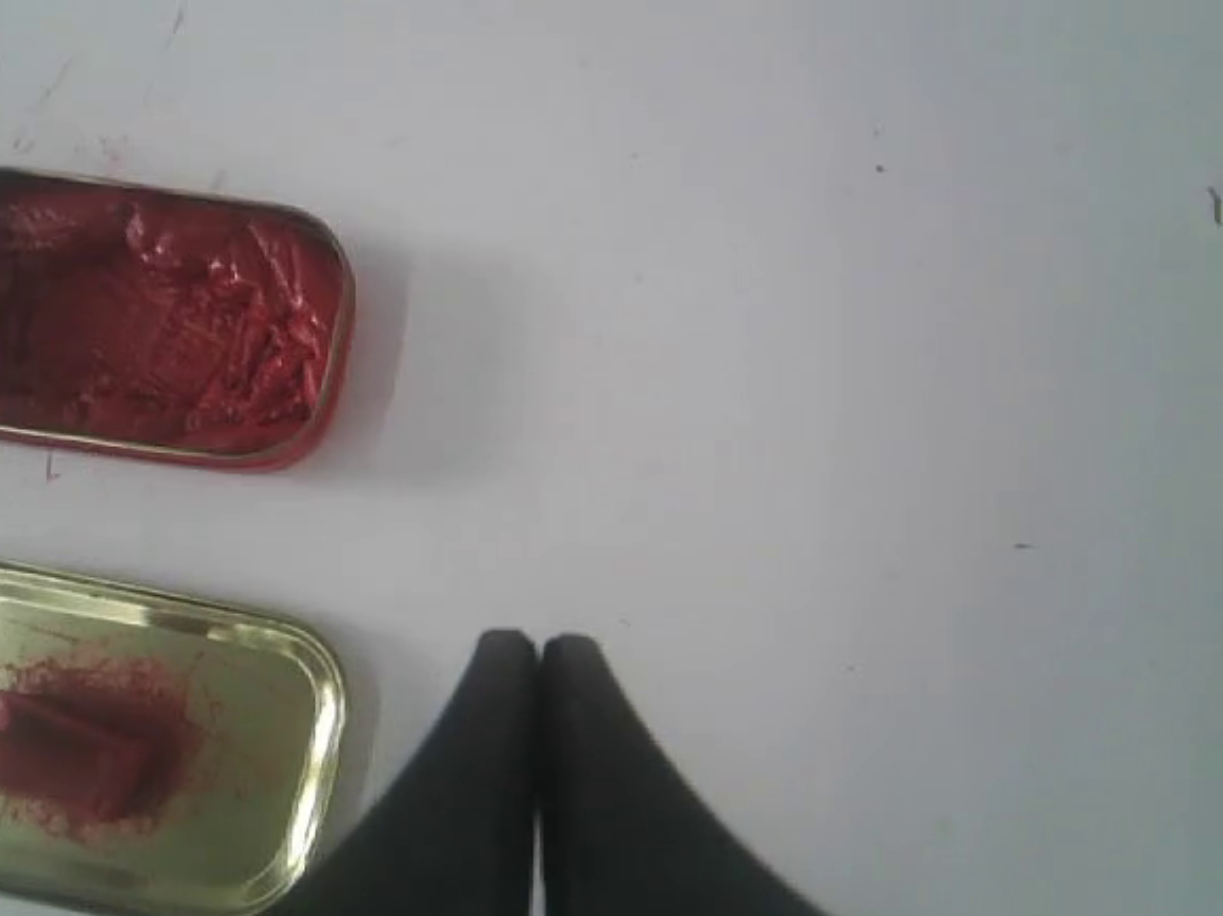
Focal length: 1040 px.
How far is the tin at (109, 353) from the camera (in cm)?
31.9
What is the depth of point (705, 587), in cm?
31.5
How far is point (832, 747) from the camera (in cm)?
30.3
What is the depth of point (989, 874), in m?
0.296
